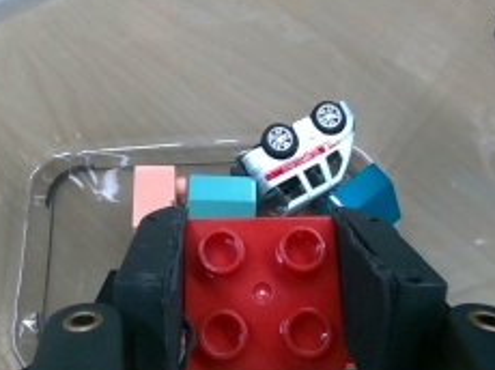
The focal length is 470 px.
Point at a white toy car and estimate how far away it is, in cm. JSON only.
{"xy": [302, 153], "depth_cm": 21.9}
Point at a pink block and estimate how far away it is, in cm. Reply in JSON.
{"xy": [151, 192], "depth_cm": 22.0}
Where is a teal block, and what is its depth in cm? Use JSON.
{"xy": [220, 194], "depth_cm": 21.7}
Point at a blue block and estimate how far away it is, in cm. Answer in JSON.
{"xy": [373, 192], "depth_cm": 22.2}
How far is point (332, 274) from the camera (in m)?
0.10
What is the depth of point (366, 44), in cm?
30.6
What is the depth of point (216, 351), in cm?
9.0
